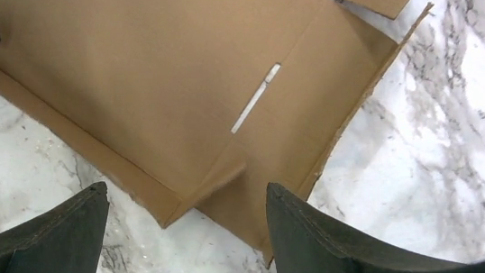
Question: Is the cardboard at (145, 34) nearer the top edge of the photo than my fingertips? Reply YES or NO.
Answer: YES

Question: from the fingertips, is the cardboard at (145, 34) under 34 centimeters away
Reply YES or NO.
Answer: YES

